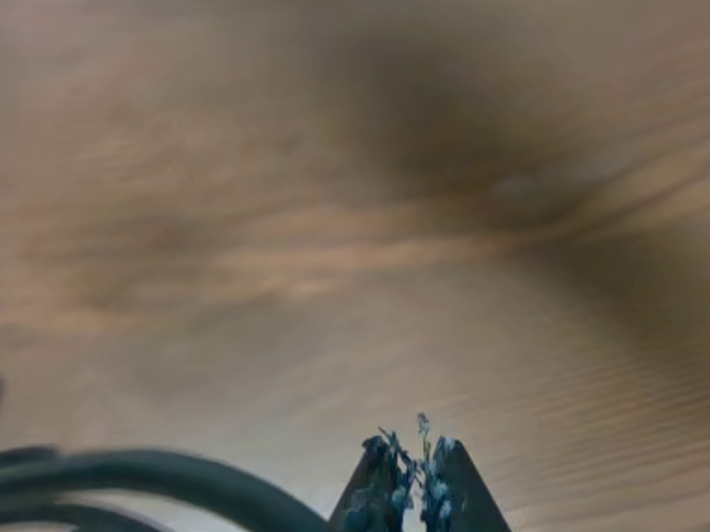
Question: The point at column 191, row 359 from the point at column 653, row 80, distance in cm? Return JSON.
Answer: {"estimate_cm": 35.1}

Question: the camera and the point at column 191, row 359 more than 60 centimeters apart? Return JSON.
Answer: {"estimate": false}

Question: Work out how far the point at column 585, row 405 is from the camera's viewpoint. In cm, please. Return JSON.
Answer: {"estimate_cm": 34.8}

